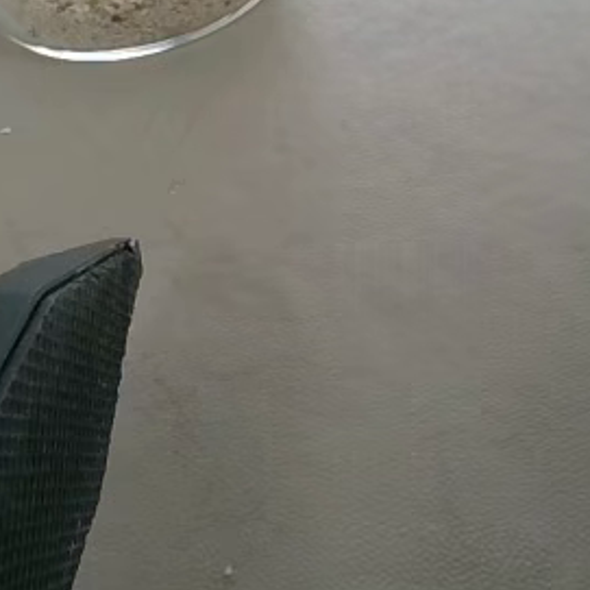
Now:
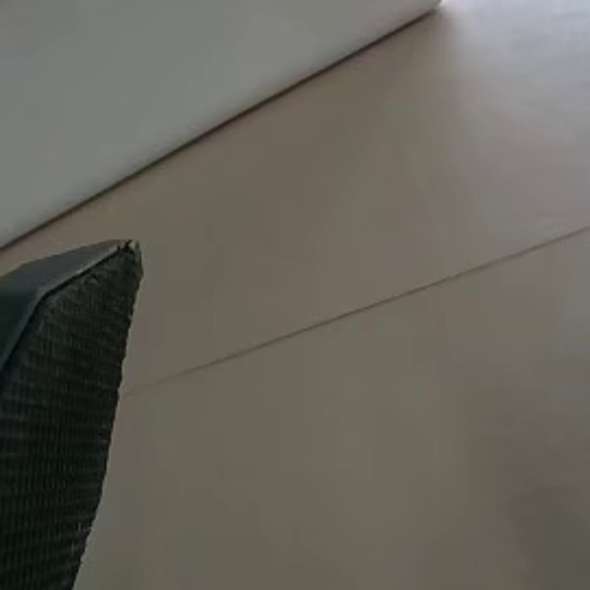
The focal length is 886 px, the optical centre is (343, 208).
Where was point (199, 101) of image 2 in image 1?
out of view
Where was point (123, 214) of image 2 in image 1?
out of view
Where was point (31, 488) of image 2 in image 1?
on the gripper
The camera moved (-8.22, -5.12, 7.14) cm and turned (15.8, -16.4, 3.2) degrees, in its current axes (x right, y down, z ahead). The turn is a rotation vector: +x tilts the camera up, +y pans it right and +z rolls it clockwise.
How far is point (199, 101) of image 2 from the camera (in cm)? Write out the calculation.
Same point in image 1: out of view, so can't triangulate
Depth by eye ≈ 29.8 cm
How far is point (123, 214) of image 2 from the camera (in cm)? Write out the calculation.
Same point in image 1: out of view, so can't triangulate
Depth by eye ≈ 28.8 cm
